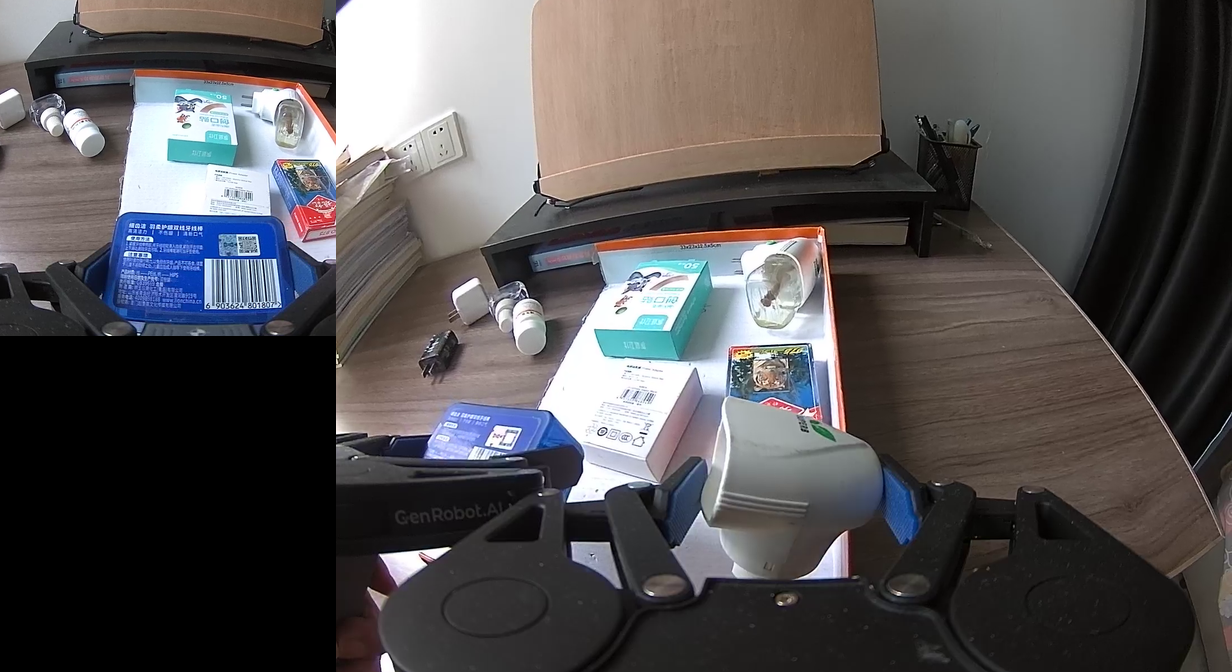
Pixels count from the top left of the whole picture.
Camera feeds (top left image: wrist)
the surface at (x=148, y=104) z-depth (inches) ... 14.3
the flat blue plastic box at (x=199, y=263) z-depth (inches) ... 4.6
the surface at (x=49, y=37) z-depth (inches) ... 14.7
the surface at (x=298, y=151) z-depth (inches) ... 12.1
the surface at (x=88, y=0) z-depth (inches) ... 13.0
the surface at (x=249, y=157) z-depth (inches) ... 11.7
